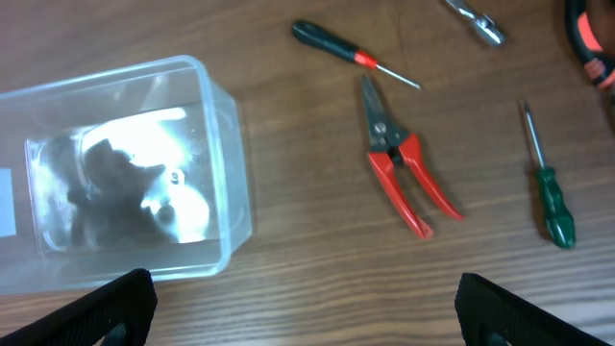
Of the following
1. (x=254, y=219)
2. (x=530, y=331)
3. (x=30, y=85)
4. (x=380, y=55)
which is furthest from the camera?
(x=30, y=85)

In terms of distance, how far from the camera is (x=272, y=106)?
1.143ft

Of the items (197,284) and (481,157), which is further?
(197,284)

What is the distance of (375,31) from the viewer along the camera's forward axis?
32.7 centimetres

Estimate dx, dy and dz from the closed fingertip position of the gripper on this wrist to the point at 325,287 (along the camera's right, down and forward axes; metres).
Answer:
(0.022, 0.088, 0.236)

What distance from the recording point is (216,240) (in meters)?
0.36

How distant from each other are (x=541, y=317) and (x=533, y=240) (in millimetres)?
282

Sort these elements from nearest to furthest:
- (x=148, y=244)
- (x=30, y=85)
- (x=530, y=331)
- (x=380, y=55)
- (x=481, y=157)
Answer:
1. (x=530, y=331)
2. (x=481, y=157)
3. (x=380, y=55)
4. (x=148, y=244)
5. (x=30, y=85)

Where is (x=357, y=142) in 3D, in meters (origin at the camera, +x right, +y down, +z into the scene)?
(0.056, -0.031, 0.328)

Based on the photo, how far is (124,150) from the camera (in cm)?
38.5

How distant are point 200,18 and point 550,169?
0.40 metres

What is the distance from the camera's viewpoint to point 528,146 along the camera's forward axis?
0.965ft

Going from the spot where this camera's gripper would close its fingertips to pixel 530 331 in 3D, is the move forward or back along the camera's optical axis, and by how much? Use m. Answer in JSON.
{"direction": "back", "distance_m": 0.030}

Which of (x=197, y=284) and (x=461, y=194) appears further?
(x=197, y=284)

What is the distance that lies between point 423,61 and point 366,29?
69 mm

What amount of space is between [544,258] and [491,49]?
0.20 m

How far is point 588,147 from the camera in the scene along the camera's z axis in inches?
11.17

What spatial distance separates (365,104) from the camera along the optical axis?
31.5 cm

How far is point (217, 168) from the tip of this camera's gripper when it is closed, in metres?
0.18

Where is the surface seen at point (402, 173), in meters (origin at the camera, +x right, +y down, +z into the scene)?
(0.099, 0.001, 0.317)

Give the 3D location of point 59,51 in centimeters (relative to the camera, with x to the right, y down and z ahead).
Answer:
(-32.9, -16.2, 41.3)

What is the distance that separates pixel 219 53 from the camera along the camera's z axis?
1.194 feet

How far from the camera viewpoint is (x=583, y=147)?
285mm

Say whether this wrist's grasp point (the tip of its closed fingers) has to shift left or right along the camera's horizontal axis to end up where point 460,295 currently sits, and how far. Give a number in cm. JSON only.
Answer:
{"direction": "right", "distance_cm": 4.7}

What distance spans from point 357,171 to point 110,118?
312 mm

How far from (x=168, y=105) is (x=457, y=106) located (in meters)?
0.32
